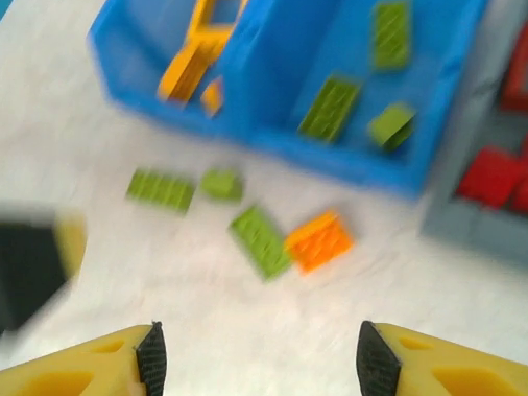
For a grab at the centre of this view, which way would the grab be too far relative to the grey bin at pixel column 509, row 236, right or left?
left
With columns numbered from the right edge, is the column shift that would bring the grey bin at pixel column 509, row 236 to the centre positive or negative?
positive
